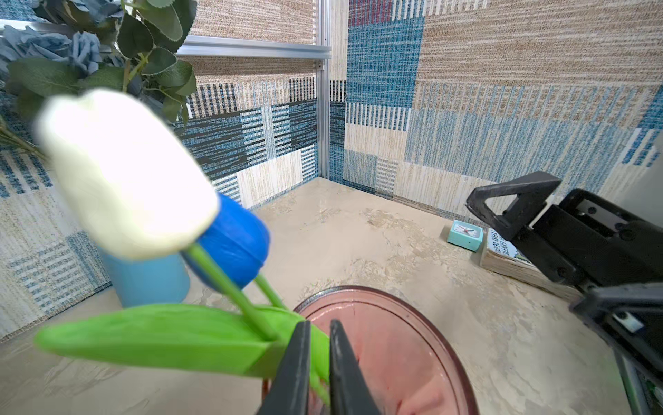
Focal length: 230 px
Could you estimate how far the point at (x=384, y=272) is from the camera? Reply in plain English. Maybe 46.4 cm.
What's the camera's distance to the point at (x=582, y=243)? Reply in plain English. It's about 19.7 cm away.
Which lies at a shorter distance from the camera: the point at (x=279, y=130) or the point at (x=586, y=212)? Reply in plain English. It looks like the point at (x=586, y=212) is nearer.
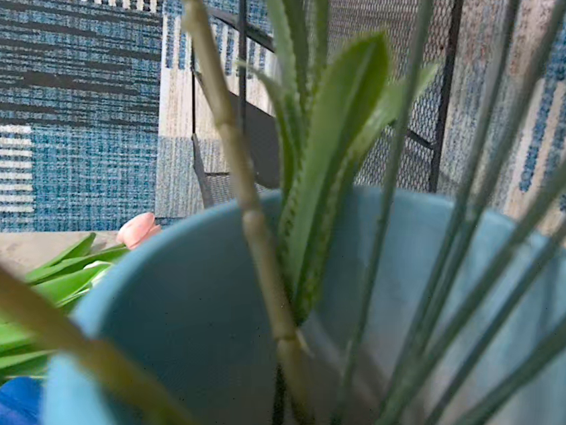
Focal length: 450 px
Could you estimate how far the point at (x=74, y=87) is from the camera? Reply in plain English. Maybe 59.1 cm.
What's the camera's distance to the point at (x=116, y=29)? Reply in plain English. It's about 57.9 cm away.
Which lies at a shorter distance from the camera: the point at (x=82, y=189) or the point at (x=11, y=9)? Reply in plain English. It looks like the point at (x=11, y=9) is nearer.
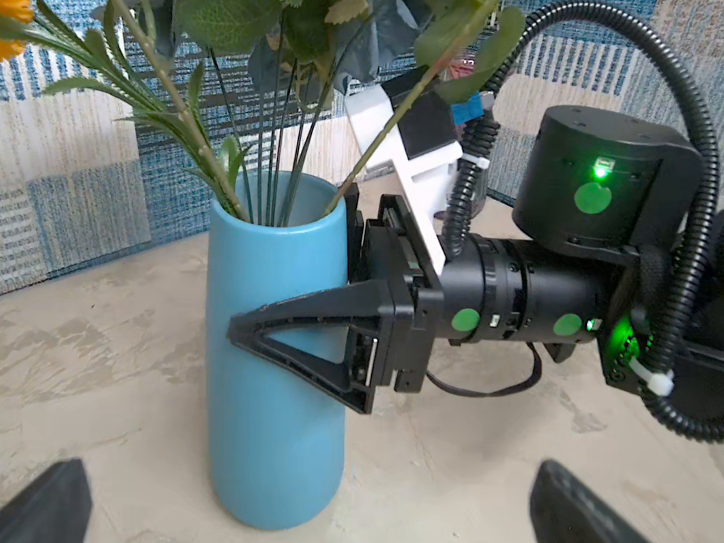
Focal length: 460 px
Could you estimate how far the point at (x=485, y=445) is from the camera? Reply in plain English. Maybe 41.0 cm.
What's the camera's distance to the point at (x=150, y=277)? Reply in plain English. It's about 52.5 cm away.
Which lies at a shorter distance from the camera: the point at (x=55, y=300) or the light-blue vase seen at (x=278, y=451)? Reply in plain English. It looks like the light-blue vase seen at (x=278, y=451) is nearer.
